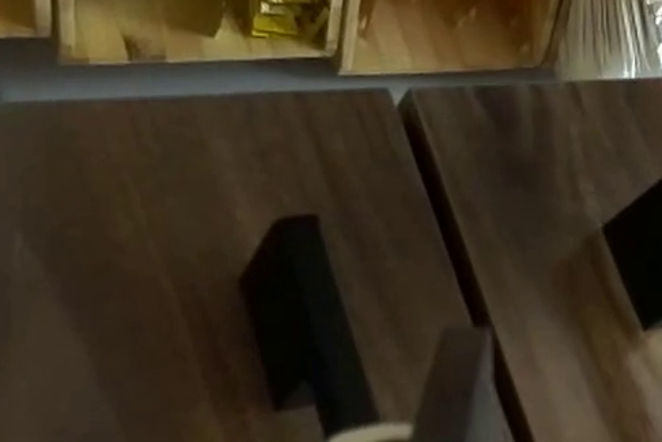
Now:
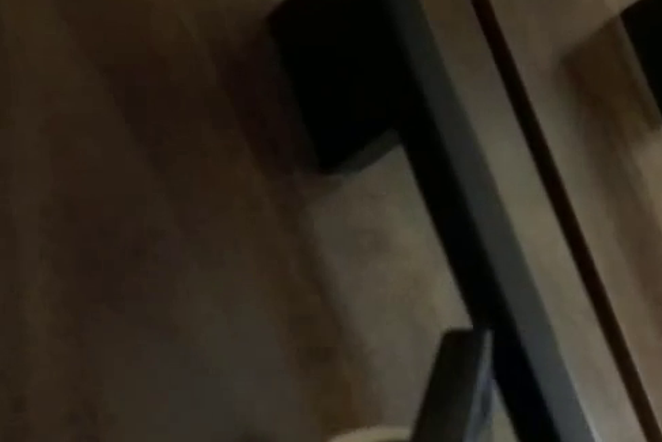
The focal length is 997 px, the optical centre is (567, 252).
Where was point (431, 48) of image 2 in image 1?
[338, 312]
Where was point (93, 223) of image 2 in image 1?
out of view
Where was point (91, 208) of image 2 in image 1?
out of view
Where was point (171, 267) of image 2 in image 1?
out of view
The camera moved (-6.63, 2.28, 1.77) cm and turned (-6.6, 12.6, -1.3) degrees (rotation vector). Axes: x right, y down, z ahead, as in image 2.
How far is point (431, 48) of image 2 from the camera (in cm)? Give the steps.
Match in image 1: (338, 312)
Lens distortion: small
Without the rotation = (338, 312) rotated by (6.6, -12.6, 1.3) degrees = (90, 188)
Shift in x = 90 − 431 = -341 px
Pixels from centre = 90 − 567 = -477 px
Depth = (focal length × move right − pixels from centre × move ahead) / shift = (997 × (-6.63) − (-477) × 1.77) / (-341) = (-6610.11 − (-844.29)) / (-341) = -5765.82 / (-341) = 16.9 cm
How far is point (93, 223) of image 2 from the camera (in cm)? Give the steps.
Match in image 1: out of view, so can't triangulate
Estimated depth ≈ 15.3 cm
